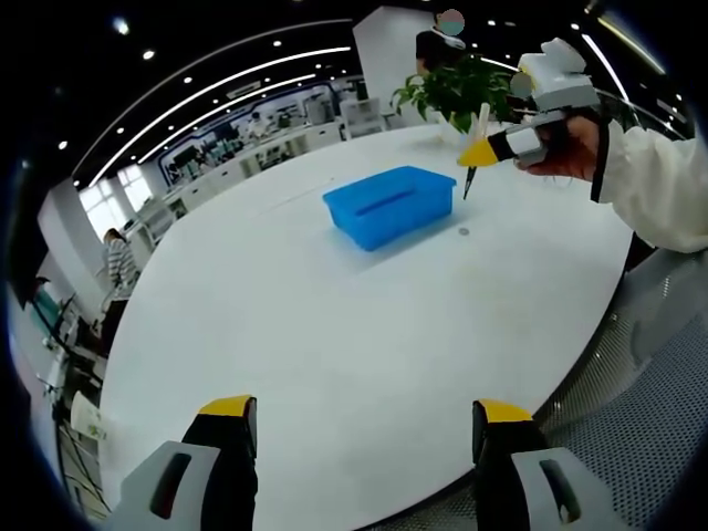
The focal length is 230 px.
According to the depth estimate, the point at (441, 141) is 69.7 cm from the camera.
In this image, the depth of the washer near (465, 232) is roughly 28.8 cm.
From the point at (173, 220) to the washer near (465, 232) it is 297.9 cm.
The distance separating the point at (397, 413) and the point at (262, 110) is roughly 585.0 cm.
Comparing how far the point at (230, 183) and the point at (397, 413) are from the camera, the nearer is the point at (397, 413).
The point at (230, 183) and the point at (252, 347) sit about 256.4 cm from each other.
